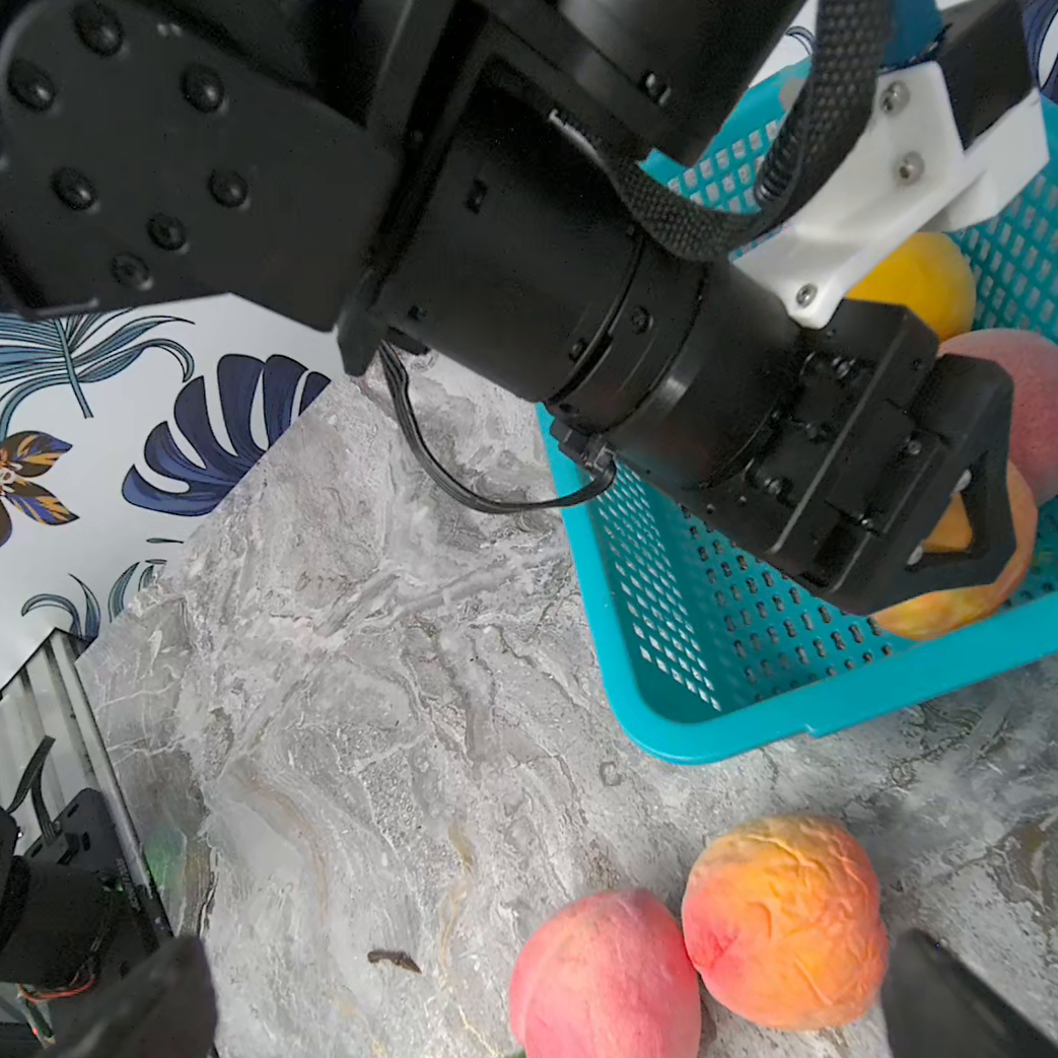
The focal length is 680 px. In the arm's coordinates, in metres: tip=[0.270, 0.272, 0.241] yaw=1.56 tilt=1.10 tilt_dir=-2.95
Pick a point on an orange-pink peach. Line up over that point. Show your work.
Orange-pink peach: at (780, 925)
Spot straight below the gripper: (775, 1048)
Gap right in the image: about 0.016 m
Gap up in the image: about 0.030 m
Image right, in the arm's axes = (cos(yaw), sin(yaw)) = (cos(1.56), sin(1.56)) = (0.011, 1.000)
Image up, in the arm's axes = (-sin(yaw), cos(yaw)) = (-1.000, 0.011)
Move = gap right * image right + gap up * image up = 0.016 * (0.011, 1.000) + 0.030 * (-1.000, 0.011) = (-0.030, 0.016) m
Target = tip + move = (0.270, 0.272) + (-0.030, 0.016) = (0.240, 0.288) m
Length of the move = sqrt((-0.030)^2 + 0.016^2) = 0.034 m
Lined up before moving (within 0.02 m)? 0.034 >= 0.02, so no
